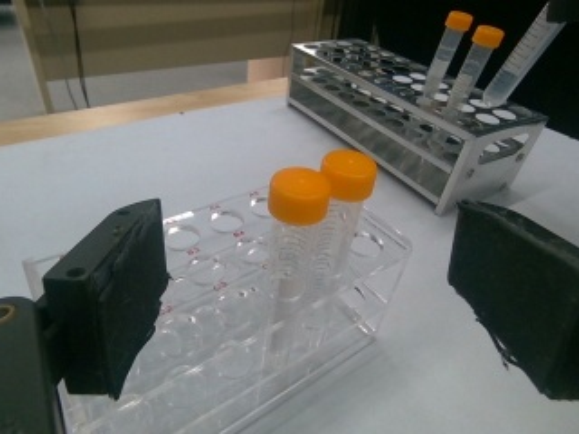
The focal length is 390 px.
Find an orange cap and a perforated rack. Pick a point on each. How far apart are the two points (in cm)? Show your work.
Orange cap: pixel (297, 194), depth ~ 12.8 cm
Perforated rack: pixel (458, 158), depth ~ 29.9 cm
Difference across the image ~ 14.1 cm
Depth difference = 29.9 - 12.8 = 17.1 cm
Distance = sqrt(difference across the image**2 + depth difference**2) = sqrt(14.1**2 + 17.1**2) = 22.2 cm
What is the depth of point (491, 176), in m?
0.336
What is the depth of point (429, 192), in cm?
33.2
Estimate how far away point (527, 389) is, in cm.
21.2
